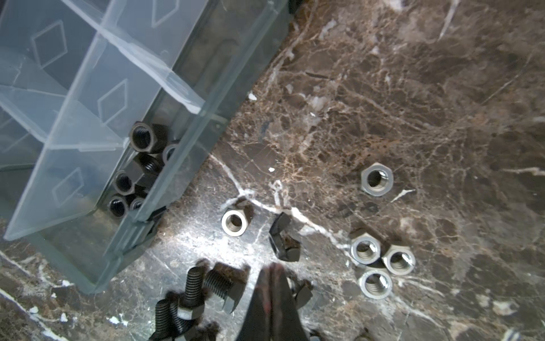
Tallying items from right to left across the image, does the silver nut at (377, 175) get tallied before the black nut at (148, 137)? Answer: Yes
Is less or more of the silver nut at (377, 175) found on the photo's right half than on its left half? Answer: More
